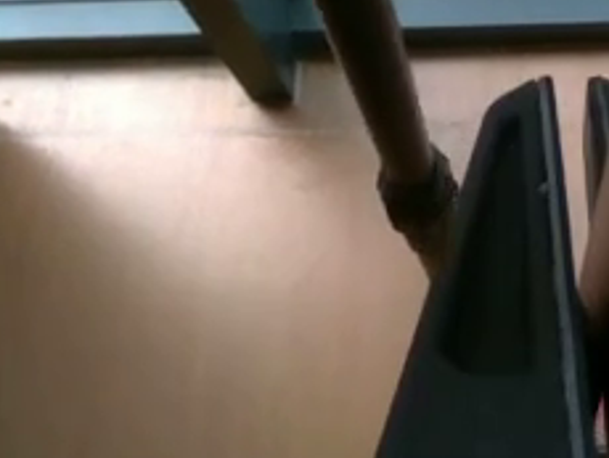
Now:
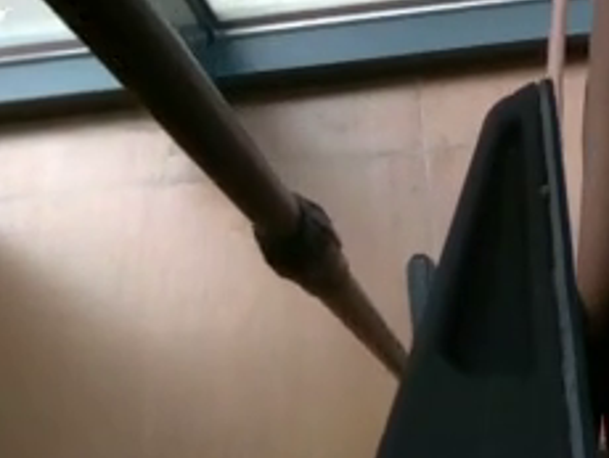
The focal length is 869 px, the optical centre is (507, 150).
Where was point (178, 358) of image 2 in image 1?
[233, 311]
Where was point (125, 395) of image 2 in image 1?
[178, 342]
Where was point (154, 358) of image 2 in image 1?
[209, 308]
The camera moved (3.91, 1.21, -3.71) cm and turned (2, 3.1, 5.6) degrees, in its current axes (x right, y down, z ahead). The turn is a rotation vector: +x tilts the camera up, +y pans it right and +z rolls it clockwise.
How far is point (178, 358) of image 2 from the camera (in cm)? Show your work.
Same point in image 1: (233, 311)
Lens distortion: small
Corrected for the turn = (233, 311) rotated by (-2, -3.1, -5.6) degrees = (197, 375)
Disparity in x = 197 - 178 = 19 px
Pixels from centre = 197 - 507 = -310 px
Depth = (focal length * move right - pixels from centre * move ahead) / disparity = (869 * 3.91 - (-310) * (-3.71)) / 19 = (3397.79 - 1150.1) / 19 = 2247.69 / 19 = 118.3 cm
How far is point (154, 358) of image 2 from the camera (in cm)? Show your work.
Same point in image 1: (209, 308)
Lens distortion: small
Corrected for the turn = (209, 308) rotated by (-2, -3.1, -5.6) degrees = (172, 375)
Disparity in x = 172 - 154 = 18 px
Pixels from centre = 172 - 507 = -335 px
Depth = (focal length * move right - pixels from centre * move ahead) / disparity = (869 * 3.91 - (-335) * (-3.71)) / 18 = (3397.79 - 1242.85) / 18 = 2154.94 / 18 = 119.7 cm
